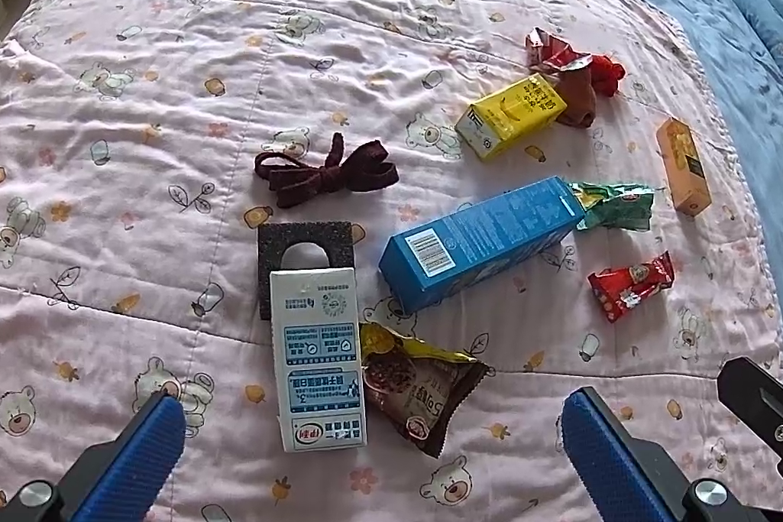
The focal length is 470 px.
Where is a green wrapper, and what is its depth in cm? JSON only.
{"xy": [615, 205], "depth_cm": 41.2}
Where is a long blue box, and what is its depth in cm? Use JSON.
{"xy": [483, 242], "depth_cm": 33.8}
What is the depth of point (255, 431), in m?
0.295
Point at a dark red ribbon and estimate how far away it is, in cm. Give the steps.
Position in the image: (325, 170)
Edge pixels: (265, 180), (388, 155)
Apparent span = sqrt((388 - 265)^2 + (180 - 155)^2) = 126 px
Actual span ≈ 9.8 cm
Depth = focal length * actual span / apparent span = 470 * 9.8 / 126 = 36.6 cm
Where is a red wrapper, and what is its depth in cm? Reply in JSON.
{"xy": [632, 283], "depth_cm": 39.6}
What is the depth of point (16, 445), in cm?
24.0
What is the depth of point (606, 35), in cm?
58.8
